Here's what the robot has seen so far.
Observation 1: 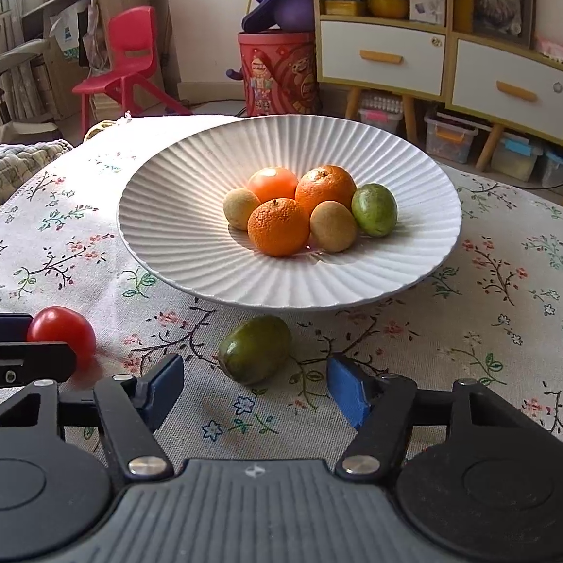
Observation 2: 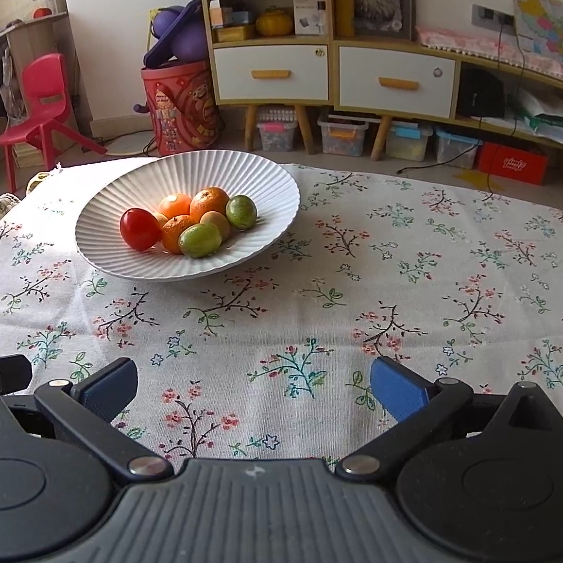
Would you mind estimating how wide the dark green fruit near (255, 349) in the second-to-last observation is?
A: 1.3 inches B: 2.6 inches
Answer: A: 1.3 inches
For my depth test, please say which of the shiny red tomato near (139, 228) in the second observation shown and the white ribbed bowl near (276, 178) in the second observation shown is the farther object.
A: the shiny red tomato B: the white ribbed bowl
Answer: B: the white ribbed bowl
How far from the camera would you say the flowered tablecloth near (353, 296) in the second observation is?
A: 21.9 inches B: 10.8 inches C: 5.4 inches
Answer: B: 10.8 inches
